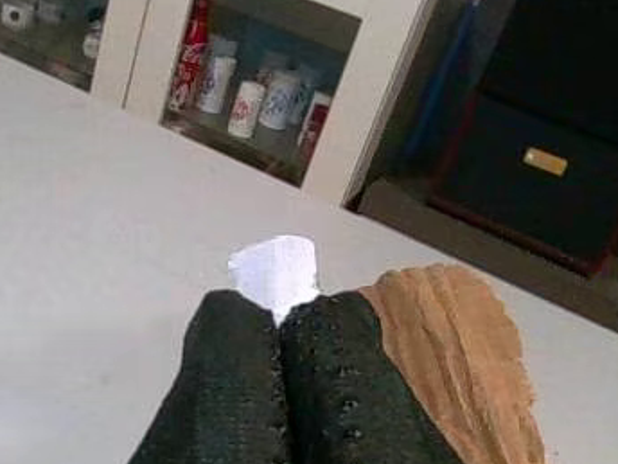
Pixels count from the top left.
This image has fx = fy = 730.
Estimate how far from the lens pixel (502, 398) is. Answer in centimeters. Answer: 12.4 cm
Which is at less depth: pixel (135, 243) or pixel (514, 31)? Answer: pixel (135, 243)
Distance to pixel (171, 60) exceeds distance to pixel (13, 301) by how much in centimeters? Answer: 69.7 cm
How much distance separates the camera from pixel (466, 360) in centimeters? Answer: 13.1 cm
What's the depth of pixel (157, 0) in this frame in centimeters? Answer: 100.4 cm
Can you estimate how far pixel (171, 60) is from pixel (466, 360) in centimeters? Answer: 95.4 cm
